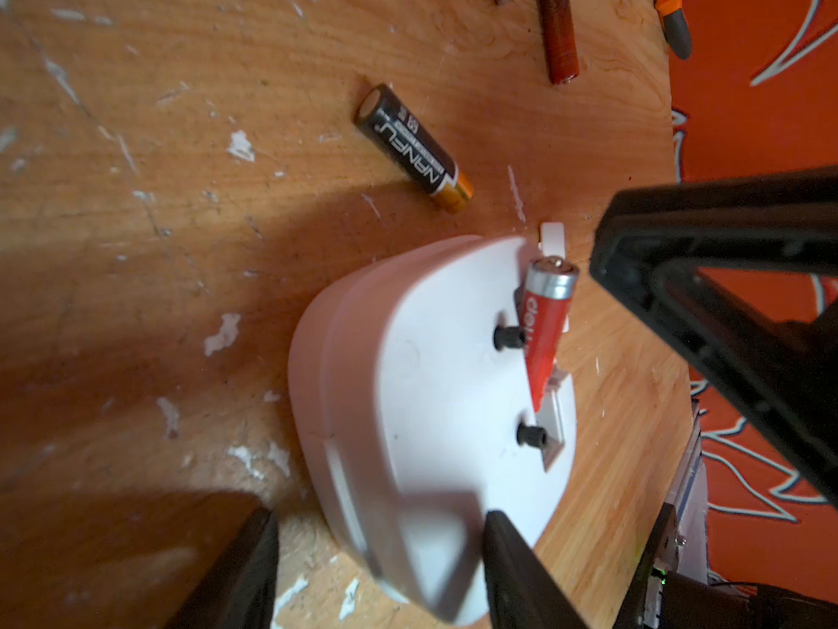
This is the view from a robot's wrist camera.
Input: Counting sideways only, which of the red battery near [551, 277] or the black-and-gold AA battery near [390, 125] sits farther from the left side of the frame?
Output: the red battery
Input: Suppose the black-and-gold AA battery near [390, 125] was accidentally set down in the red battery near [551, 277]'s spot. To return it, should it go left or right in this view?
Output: left
